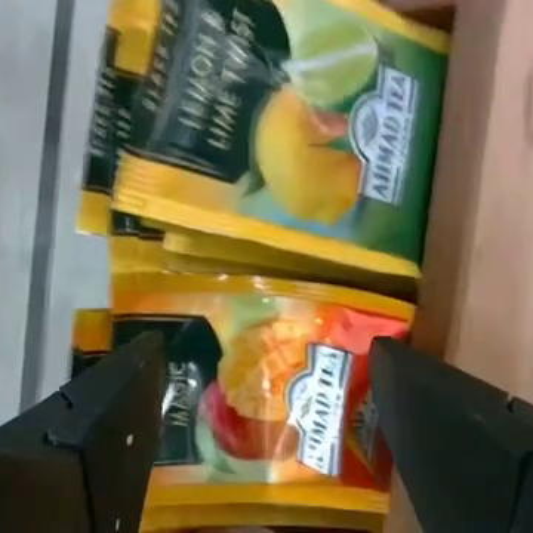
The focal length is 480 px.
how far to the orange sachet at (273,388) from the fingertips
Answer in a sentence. The orange sachet at (273,388) is located 0.8 in from the end effector's fingertips.
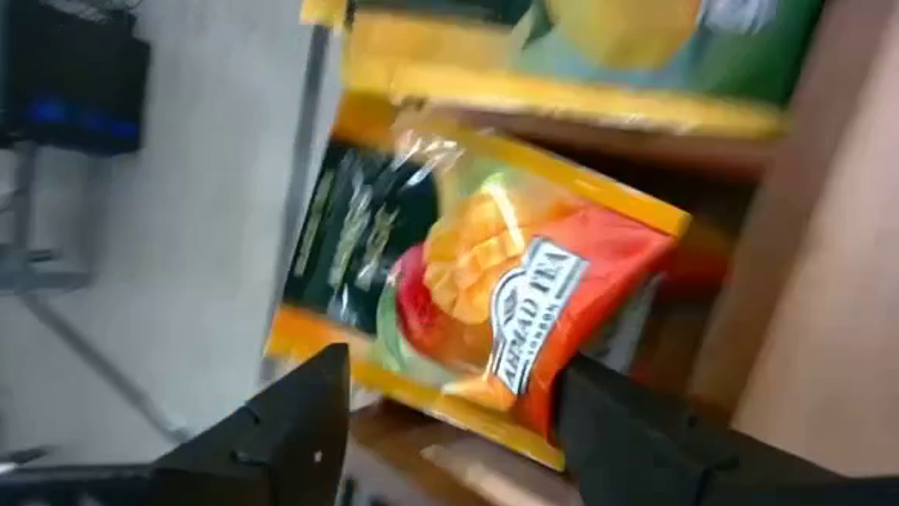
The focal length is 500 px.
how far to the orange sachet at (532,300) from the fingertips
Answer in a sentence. The orange sachet at (532,300) is located 0.9 in from the end effector's fingertips.
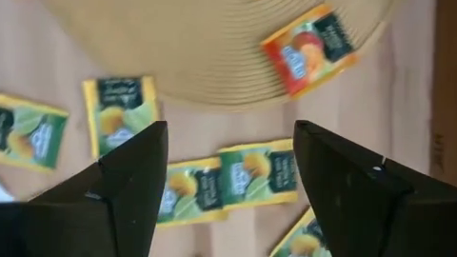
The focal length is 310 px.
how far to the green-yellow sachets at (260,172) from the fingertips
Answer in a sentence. The green-yellow sachets at (260,172) is located 8.4 in from the end effector's fingertips.
